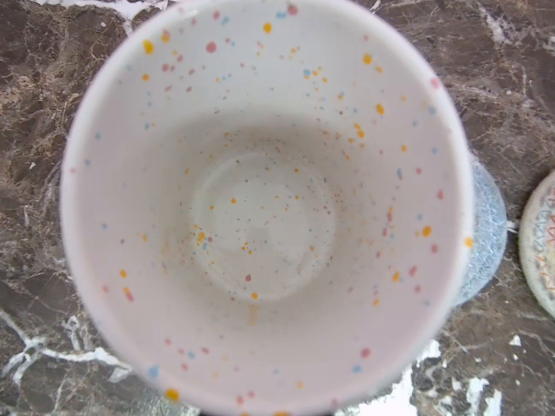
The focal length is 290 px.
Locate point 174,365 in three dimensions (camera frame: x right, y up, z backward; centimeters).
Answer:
(-2.2, -3.1, -5.9)

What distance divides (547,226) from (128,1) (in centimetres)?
30.9

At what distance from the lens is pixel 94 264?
0.060m

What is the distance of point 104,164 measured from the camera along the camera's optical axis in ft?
0.217

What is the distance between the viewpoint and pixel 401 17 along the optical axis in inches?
8.03

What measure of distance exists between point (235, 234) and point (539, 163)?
207 millimetres

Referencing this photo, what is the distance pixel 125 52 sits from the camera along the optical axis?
0.062 m

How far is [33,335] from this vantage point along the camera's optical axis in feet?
0.594

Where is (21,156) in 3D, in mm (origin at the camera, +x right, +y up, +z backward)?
(-173, 32, -188)

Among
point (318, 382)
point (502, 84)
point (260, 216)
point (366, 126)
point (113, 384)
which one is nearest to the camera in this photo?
point (318, 382)

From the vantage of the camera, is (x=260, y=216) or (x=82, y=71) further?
(x=82, y=71)

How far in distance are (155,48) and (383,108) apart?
5.8 cm

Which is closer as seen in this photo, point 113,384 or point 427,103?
point 427,103

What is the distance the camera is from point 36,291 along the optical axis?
0.183 m

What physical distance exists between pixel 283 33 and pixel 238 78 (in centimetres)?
1.9

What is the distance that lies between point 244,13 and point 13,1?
237 millimetres

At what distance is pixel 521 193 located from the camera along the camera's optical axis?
7.85 inches

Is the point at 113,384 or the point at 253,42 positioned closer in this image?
the point at 253,42

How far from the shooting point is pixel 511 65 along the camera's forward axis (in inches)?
8.05

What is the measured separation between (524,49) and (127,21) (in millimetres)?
272

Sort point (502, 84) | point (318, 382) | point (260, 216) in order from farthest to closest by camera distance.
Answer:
point (502, 84)
point (260, 216)
point (318, 382)

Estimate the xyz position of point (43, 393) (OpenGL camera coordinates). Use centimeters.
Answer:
(-15.1, -11.1, -17.9)

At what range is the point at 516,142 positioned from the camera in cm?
20.1
